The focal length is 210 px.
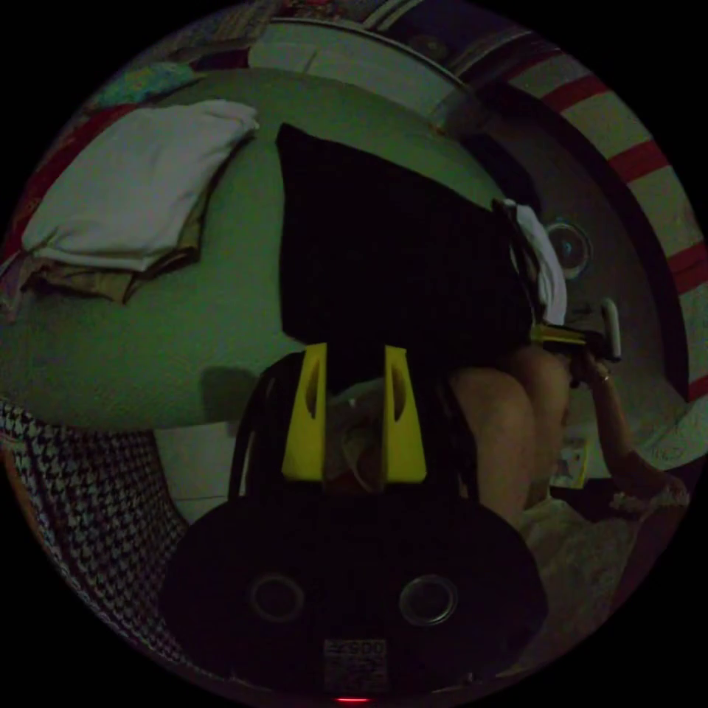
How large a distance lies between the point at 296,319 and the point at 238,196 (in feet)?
0.56

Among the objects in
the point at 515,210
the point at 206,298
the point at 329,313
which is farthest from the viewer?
the point at 515,210

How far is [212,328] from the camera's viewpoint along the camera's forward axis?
0.515ft

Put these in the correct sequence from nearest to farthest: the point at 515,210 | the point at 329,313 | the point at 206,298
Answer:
the point at 206,298 < the point at 329,313 < the point at 515,210

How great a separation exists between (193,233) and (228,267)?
0.163 feet

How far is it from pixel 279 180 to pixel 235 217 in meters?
0.08

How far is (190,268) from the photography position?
0.485 feet

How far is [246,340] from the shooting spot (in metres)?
0.17

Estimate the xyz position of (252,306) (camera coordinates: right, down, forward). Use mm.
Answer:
(-100, -50, 175)

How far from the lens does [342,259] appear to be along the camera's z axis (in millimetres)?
225

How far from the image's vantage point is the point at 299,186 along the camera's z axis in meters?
0.20

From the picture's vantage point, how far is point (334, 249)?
8.71 inches

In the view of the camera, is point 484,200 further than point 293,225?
Yes

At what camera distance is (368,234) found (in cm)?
24.4

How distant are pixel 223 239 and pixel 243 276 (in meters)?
0.05

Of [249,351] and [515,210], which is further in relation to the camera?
[515,210]

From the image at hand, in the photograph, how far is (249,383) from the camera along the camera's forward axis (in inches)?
6.83

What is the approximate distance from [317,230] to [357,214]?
67 mm

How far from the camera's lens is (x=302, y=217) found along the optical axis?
0.670 feet

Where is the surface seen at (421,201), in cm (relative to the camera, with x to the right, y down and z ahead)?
(11.3, -28.5, 29.9)

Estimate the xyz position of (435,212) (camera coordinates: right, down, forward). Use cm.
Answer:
(14.3, -27.5, 31.2)

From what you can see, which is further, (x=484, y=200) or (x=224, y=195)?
(x=484, y=200)

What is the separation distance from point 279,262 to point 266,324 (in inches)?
2.64
